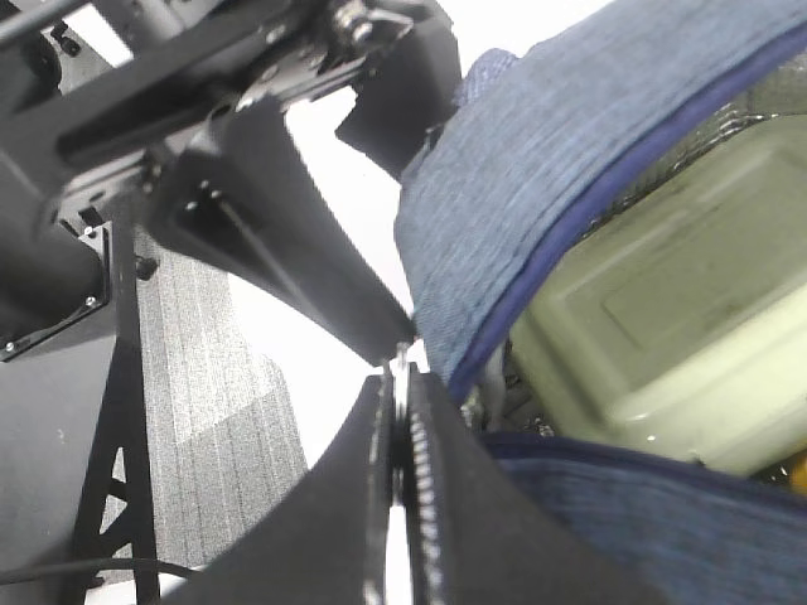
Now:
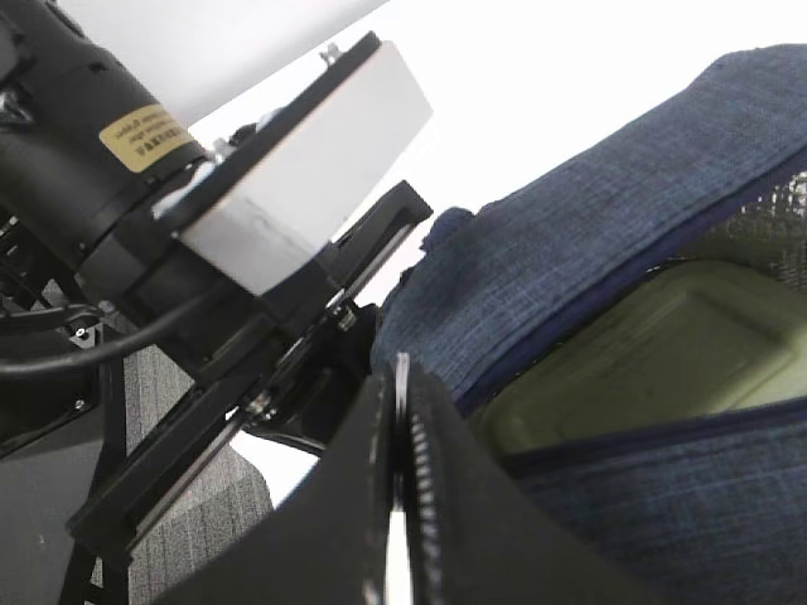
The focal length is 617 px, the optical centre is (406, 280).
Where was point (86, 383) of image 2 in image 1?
[96, 281]
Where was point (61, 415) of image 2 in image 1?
[73, 312]
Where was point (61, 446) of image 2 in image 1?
[74, 343]
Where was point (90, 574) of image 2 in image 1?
[111, 466]
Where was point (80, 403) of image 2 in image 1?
[91, 300]
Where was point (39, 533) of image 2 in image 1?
[58, 429]
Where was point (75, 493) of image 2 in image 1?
[91, 388]
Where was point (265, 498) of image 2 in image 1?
[289, 412]
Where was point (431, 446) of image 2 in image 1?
on the gripper
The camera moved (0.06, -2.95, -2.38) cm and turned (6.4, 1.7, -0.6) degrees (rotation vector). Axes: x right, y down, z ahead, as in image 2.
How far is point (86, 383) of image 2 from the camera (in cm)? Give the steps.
In image 1: (96, 281)
Lens distortion: small
Without the rotation = (96, 281) rotated by (-6.4, -1.7, 0.6) degrees = (70, 347)
Disparity in y = 347 - 383 = -36 px
Pixels from centre = 347 - 280 = 67 px
Depth = (focal length * move down - pixels from centre * move ahead) / disparity = (617 * (-2.95) - 67 * (-2.38)) / (-36) = (-1820.15 - (-159.46)) / (-36) = -1660.69 / (-36) = 46.1 cm
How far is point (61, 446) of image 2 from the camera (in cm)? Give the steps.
In image 1: (74, 343)
Lens distortion: small
Without the rotation = (74, 343) rotated by (-6.4, -1.7, 0.6) degrees = (43, 412)
Disparity in y = 412 - 446 = -34 px
Pixels from centre = 412 - 280 = 132 px
Depth = (focal length * move down - pixels from centre * move ahead) / disparity = (617 * (-2.95) - 132 * (-2.38)) / (-34) = (-1820.15 - (-314.16)) / (-34) = -1505.99 / (-34) = 44.3 cm
